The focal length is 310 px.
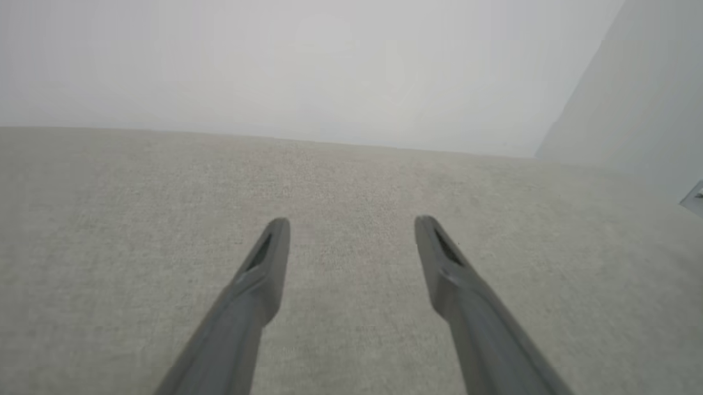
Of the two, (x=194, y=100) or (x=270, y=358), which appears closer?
(x=270, y=358)

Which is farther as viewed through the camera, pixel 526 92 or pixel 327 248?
pixel 526 92

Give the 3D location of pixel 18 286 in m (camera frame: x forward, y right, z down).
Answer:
(0.171, -0.185, 0.050)

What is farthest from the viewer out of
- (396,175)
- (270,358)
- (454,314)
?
(396,175)

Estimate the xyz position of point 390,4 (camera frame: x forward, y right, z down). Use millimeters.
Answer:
(456, 59, -292)

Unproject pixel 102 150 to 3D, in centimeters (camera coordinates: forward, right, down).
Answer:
(29.2, -23.5, -4.5)

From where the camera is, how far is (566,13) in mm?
545

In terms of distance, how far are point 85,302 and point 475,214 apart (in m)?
0.299

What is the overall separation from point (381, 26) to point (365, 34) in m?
0.029

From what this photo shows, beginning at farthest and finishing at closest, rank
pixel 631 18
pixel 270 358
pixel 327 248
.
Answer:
pixel 631 18, pixel 327 248, pixel 270 358

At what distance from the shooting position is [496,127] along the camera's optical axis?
668 millimetres

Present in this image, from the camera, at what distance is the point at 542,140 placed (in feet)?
2.411

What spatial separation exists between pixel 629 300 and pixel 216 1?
1.808ft

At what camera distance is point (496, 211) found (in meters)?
0.319

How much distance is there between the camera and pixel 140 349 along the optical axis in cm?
15.9

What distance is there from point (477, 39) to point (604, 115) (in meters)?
0.465

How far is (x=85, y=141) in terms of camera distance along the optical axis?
0.302 m

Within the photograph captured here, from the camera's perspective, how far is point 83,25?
1.223 ft

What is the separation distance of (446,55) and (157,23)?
0.441m

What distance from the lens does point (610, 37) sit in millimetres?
609

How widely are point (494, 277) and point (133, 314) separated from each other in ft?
0.776

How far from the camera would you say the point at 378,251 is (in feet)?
0.788
